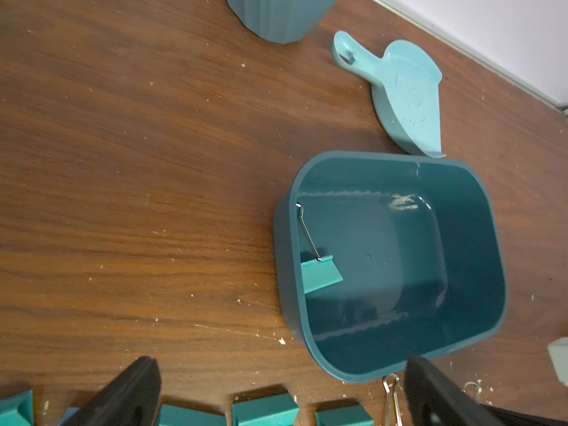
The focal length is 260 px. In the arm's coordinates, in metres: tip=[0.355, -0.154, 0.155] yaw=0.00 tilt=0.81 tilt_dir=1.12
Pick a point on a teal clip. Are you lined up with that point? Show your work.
Teal clip: at (274, 412)
Going straight down, the gripper lands at: (207, 310)
Gap right in the picture ≈ 0.056 m
Gap up in the picture ≈ -0.074 m
Picture right, in the arm's axes = (cos(yaw), sin(yaw)) = (cos(0.00), sin(0.00)) = (1.000, 0.000)
Picture up, in the arm's axes = (-sin(yaw), cos(yaw)) = (0.000, 1.000)
Move = gap right * picture right + gap up * picture up = 0.056 * (1.000, 0.000) + (-0.074) * (0.000, 1.000) = (0.056, -0.074) m
Goal = tip + move = (0.355, -0.154) + (0.056, -0.074) = (0.411, -0.228) m
Distance to move = sqrt(0.056^2 + (-0.074)^2) = 0.093 m
Lined up (within 0.02 m)? 0.093 >= 0.02, so no
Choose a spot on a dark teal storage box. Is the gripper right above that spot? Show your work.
Dark teal storage box: at (399, 215)
Going straight down, the gripper lands at: (207, 310)
Gap right in the picture ≈ 0.221 m
Gap up in the picture ≈ 0.092 m
Picture right, in the arm's axes = (cos(yaw), sin(yaw)) = (cos(0.00), sin(0.00)) = (1.000, 0.000)
Picture up, in the arm's axes = (-sin(yaw), cos(yaw)) = (0.000, 1.000)
Move = gap right * picture right + gap up * picture up = 0.221 * (1.000, 0.000) + 0.092 * (0.000, 1.000) = (0.221, 0.092) m
Goal = tip + move = (0.355, -0.154) + (0.221, 0.092) = (0.576, -0.062) m
Distance to move = sqrt(0.221^2 + 0.092^2) = 0.239 m
Lined up (within 0.02 m)? 0.239 >= 0.02, so no
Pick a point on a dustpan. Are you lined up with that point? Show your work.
Dustpan: at (404, 76)
Going straight down, the gripper lands at: (207, 310)
Gap right in the picture ≈ 0.248 m
Gap up in the picture ≈ 0.276 m
Picture right, in the arm's axes = (cos(yaw), sin(yaw)) = (cos(0.00), sin(0.00)) = (1.000, 0.000)
Picture up, in the arm's axes = (-sin(yaw), cos(yaw)) = (0.000, 1.000)
Move = gap right * picture right + gap up * picture up = 0.248 * (1.000, 0.000) + 0.276 * (0.000, 1.000) = (0.248, 0.276) m
Goal = tip + move = (0.355, -0.154) + (0.248, 0.276) = (0.603, 0.122) m
Distance to move = sqrt(0.248^2 + 0.276^2) = 0.371 m
Lined up (within 0.02 m)? 0.371 >= 0.02, so no
